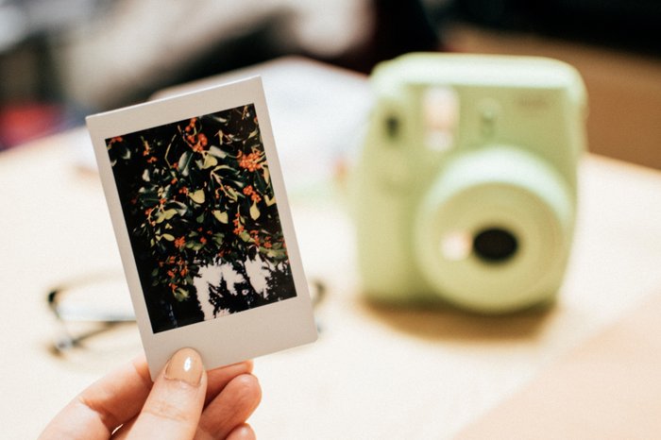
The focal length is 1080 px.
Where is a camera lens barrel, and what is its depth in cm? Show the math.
Location: (496, 230)
Endpoints: (460, 304), (532, 153)
Apparent span = √((532 − 460)² + (304 − 153)²) = 167 px
True span ≈ 7.3 cm
Depth = focal length × true span ÷ apparent span = 1080 × 7.3 ÷ 167 = 47.2 cm
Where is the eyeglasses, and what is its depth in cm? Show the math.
Location: (105, 314)
Endpoints: (56, 320), (324, 294)
Apparent span = √((324 − 56)² + (320 − 294)²) = 269 px
True span ≈ 12.6 cm
Depth = focal length × true span ÷ apparent span = 1080 × 12.6 ÷ 269 = 50.6 cm
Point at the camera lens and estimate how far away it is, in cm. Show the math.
Location: (495, 245)
Endpoints: (473, 245), (517, 245)
Apparent span = 517 − 473 = 44 px
True span ≈ 2.0 cm
Depth = focal length × true span ÷ apparent span = 1080 × 2.0 ÷ 44 = 49.1 cm
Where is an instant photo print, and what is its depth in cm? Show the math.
Location: (203, 225)
Endpoints: (169, 100), (243, 358)
Apparent span = √((243 − 169)² + (358 − 100)²) = 268 px
True span ≈ 9.9 cm
Depth = focal length × true span ÷ apparent span = 1080 × 9.9 ÷ 268 = 39.9 cm
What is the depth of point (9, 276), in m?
0.539
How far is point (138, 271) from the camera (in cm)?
39.7
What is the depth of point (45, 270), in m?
0.544
